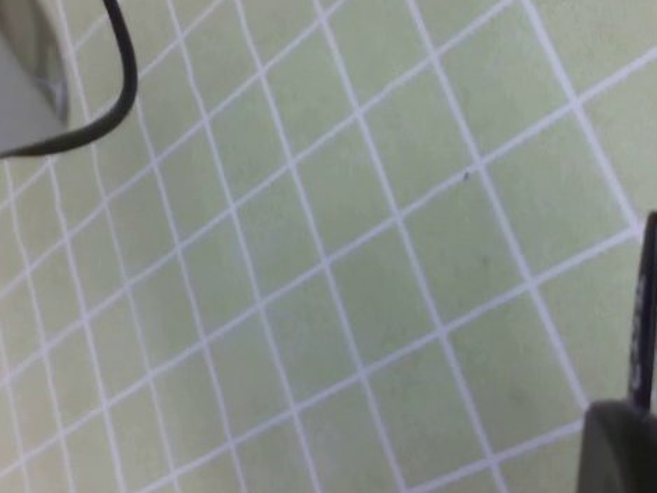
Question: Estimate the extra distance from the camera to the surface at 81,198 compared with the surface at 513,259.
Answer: It's 0.154m farther away.

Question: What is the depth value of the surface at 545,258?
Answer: It's 0.285m away.

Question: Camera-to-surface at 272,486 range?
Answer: It's roughly 0.345m from the lens.

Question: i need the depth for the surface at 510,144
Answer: Around 0.300m.

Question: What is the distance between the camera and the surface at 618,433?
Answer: Roughly 0.098m.

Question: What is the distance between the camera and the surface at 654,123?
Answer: I'd say 0.269m.

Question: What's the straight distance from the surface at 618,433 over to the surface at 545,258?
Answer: Best guess: 0.191m.

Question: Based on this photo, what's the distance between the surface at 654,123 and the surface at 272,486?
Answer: Roughly 0.201m.

